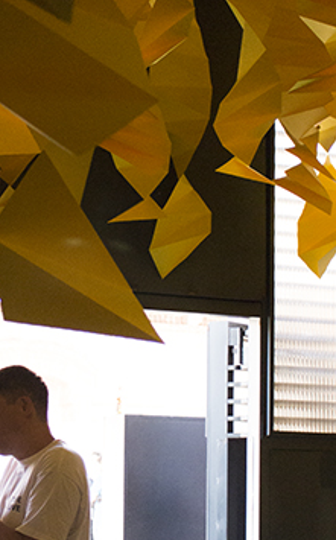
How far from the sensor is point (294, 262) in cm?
371

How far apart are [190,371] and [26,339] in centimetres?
125

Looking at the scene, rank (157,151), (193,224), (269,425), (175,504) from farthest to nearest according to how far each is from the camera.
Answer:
(175,504), (269,425), (193,224), (157,151)

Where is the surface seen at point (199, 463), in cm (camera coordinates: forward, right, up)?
(716, 22, -136)

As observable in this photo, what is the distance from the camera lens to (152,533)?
6871 mm

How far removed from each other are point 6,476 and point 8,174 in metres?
2.56

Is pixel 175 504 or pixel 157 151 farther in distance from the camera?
pixel 175 504

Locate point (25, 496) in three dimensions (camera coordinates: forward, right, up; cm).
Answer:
(264, -37, -59)

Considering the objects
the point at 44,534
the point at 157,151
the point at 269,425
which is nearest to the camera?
the point at 157,151

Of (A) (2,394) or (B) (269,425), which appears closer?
(A) (2,394)

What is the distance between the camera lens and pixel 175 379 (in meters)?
7.54

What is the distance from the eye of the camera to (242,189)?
3646 mm

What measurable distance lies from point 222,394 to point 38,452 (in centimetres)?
117

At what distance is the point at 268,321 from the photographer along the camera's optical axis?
3644mm

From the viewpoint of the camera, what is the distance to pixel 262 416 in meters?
3.56

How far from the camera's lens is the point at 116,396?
24.0 ft

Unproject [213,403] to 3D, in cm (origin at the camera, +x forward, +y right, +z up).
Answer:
(378, 17, -49)

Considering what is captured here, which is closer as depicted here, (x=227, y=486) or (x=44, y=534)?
(x=44, y=534)

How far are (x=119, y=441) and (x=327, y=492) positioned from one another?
359 centimetres

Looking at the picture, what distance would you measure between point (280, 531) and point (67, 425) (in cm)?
404

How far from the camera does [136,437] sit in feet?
23.0

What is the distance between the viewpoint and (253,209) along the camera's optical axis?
3.63 m

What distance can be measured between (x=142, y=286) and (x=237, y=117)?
3040 mm
